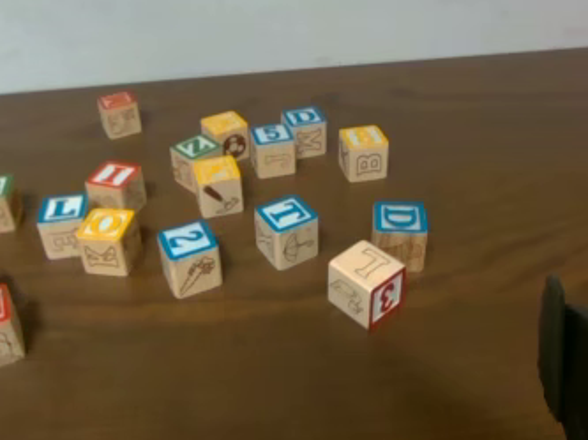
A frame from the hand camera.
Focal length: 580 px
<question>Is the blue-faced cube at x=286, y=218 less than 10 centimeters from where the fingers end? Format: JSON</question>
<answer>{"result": false}</answer>
